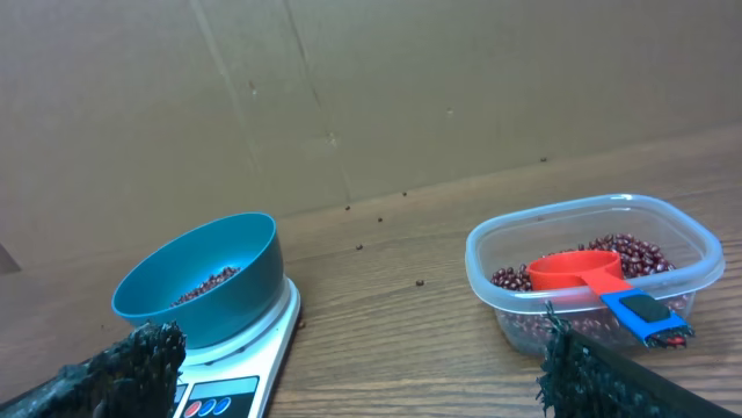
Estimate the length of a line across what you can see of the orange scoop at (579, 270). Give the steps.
Physical size ~ 6.4 cm
Opposite edges: (528, 268), (621, 273)
Apparent size = sqrt((621 - 528)**2 + (273 - 268)**2) = 93 px
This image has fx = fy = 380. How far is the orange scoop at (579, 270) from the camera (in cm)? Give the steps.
Distance = focal length * physical size / apparent size = 380 * 6.4 / 93 = 26.2 cm
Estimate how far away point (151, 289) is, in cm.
40.4
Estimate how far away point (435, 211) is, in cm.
53.6
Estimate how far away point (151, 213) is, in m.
0.726
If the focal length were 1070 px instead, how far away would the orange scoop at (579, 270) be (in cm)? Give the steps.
Distance = focal length * physical size / apparent size = 1070 * 6.4 / 93 = 73.6 cm
